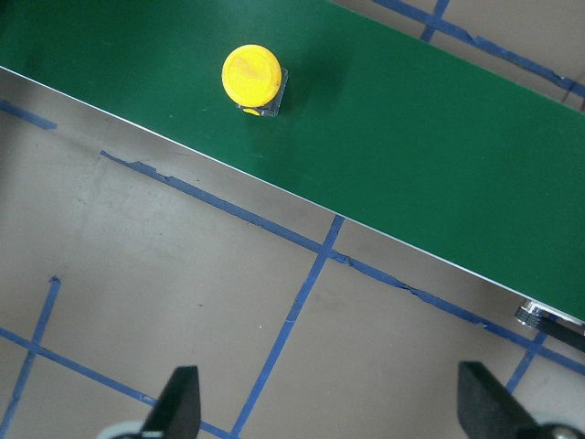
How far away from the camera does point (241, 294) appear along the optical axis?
0.449 metres

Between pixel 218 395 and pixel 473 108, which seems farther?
pixel 218 395

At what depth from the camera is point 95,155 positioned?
1.426 ft

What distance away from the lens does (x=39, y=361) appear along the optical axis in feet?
1.564

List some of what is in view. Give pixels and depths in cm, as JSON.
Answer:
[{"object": "belt", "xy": [366, 174], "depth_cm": 34.7}]

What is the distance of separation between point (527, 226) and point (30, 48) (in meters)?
0.435

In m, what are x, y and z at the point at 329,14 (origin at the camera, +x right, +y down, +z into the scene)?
(0.027, -0.159, 0.328)

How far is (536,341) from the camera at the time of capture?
43.6 cm

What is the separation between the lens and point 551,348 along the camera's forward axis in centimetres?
43.7

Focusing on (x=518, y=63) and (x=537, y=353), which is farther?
(x=537, y=353)

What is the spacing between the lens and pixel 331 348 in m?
0.452

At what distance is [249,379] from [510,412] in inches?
15.29

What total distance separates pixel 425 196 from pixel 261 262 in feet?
0.593

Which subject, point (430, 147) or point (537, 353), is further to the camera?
point (537, 353)

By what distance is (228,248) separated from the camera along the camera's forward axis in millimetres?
441

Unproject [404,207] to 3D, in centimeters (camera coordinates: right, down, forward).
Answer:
(9.0, -1.0, 34.9)

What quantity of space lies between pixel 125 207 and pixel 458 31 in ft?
1.204

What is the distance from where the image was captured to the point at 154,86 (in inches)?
13.71
